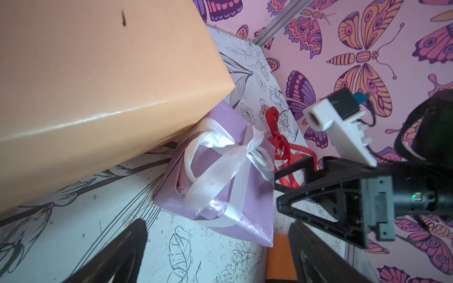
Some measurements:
[INFO] estimated depth of the red ribbon at x=279, y=140: 419 mm
[INFO] the large peach-tan paper-wrapped box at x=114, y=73 gripper-relative location: 49 mm to the left, then 80 mm up, then 17 mm forward
[INFO] the red ribbon at x=279, y=140 lateral position vs fingertips: 159 mm to the right
